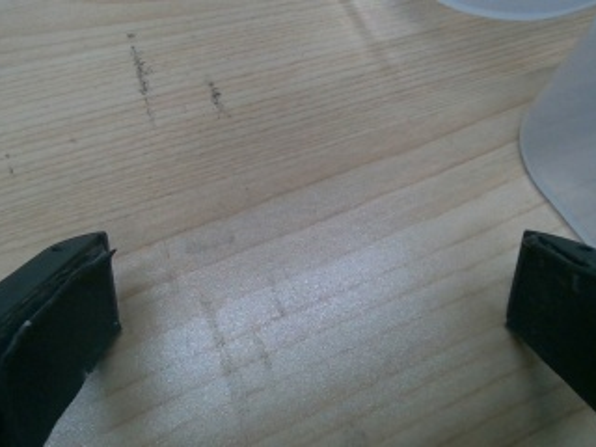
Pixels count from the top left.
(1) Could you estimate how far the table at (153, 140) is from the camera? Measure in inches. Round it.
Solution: 5 inches
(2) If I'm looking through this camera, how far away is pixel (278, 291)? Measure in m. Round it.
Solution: 0.10 metres
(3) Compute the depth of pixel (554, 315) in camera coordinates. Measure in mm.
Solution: 77 millimetres
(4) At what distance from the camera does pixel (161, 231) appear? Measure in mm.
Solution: 105 millimetres
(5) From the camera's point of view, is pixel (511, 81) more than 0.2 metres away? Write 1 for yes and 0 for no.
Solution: 0
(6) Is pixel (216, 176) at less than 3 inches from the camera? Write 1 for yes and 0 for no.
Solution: 0
